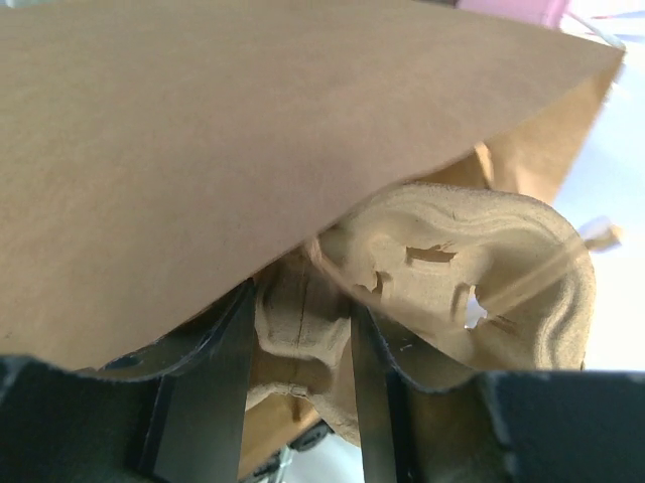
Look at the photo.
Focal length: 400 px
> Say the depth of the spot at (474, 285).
Looks like 17.7 cm.
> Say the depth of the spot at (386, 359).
Looks like 7.8 cm.
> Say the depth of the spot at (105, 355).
Looks like 10.7 cm.
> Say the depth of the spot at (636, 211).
Looks like 52.9 cm.
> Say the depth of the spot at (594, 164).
Looks like 55.9 cm.
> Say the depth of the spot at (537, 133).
Looks like 20.4 cm.
